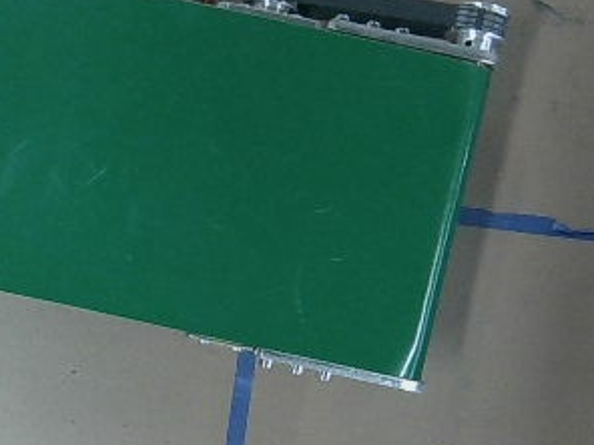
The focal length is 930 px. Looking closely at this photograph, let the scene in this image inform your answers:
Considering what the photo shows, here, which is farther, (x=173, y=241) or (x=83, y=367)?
(x=83, y=367)

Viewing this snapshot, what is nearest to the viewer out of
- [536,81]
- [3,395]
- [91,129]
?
[91,129]

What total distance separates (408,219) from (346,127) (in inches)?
2.02

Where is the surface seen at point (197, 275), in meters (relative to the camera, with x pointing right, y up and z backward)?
(-0.046, -0.025, -0.427)

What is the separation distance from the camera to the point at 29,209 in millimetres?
419

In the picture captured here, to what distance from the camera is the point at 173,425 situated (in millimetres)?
496

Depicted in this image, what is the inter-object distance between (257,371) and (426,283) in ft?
0.376

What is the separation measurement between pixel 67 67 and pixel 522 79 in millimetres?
245

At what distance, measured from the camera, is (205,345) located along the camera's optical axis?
1.634ft

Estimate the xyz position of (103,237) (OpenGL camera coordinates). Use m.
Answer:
(-0.089, -0.007, -0.423)

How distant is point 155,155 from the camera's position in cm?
42.7

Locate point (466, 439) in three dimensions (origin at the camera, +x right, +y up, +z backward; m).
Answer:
(0.092, -0.120, -0.515)

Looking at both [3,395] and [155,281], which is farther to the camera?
[3,395]

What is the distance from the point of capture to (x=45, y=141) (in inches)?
16.58

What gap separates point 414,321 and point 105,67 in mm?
185

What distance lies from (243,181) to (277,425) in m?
0.149

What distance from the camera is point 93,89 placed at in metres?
0.424

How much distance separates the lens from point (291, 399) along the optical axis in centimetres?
50.4

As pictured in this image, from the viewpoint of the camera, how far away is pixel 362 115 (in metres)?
0.437

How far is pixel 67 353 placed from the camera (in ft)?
1.605

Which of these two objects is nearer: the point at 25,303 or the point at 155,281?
the point at 155,281

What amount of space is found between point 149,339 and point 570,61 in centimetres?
27.0

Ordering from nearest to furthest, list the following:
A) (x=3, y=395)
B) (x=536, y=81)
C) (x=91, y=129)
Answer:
1. (x=91, y=129)
2. (x=3, y=395)
3. (x=536, y=81)
